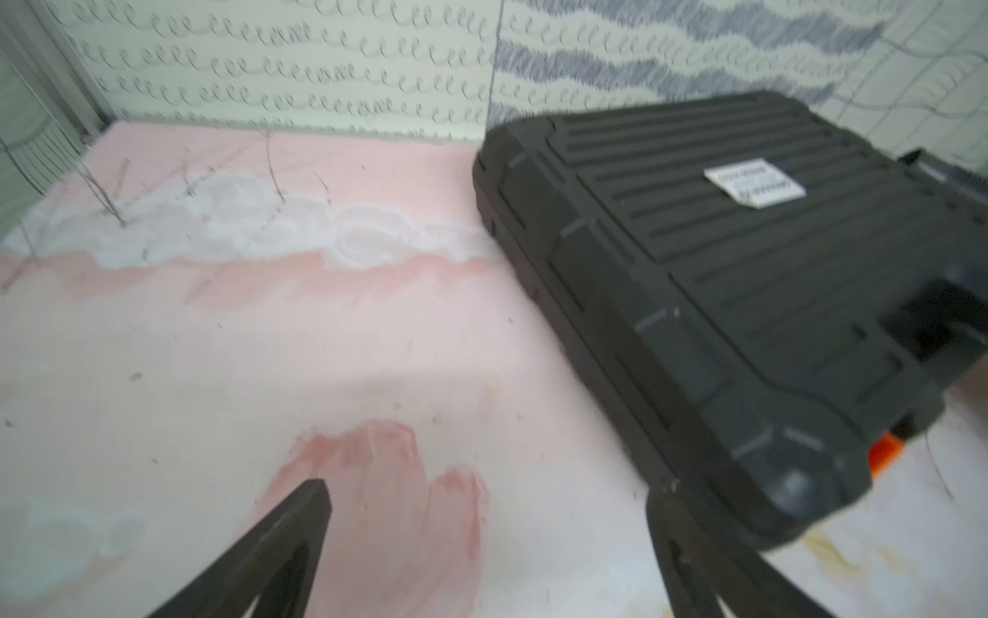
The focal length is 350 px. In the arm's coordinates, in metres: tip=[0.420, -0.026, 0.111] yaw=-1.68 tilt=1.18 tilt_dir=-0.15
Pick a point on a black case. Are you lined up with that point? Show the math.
Black case: pixel (766, 336)
Where the gripper would land if lowered straight down: (468, 549)
Offset right in the picture ~ 0.135 m
Offset up in the picture ~ 0.071 m
Picture right, in the arm's axes = (cos(yaw), sin(yaw)) = (cos(-1.68), sin(-1.68)) = (-0.109, -0.994)
Picture up, in the arm's axes = (-sin(yaw), cos(yaw)) = (0.994, -0.109)
Move = offset right * picture right + offset up * picture up = 0.135 * (-0.109, -0.994) + 0.071 * (0.994, -0.109) = (0.056, -0.142) m
New position = tip + move = (0.420, -0.026) + (0.056, -0.142) = (0.476, -0.168) m
Length of the move = sqrt(0.056**2 + (-0.142)**2) = 0.153 m
Lined up (within 0.02 m)? 0.153 >= 0.02, so no
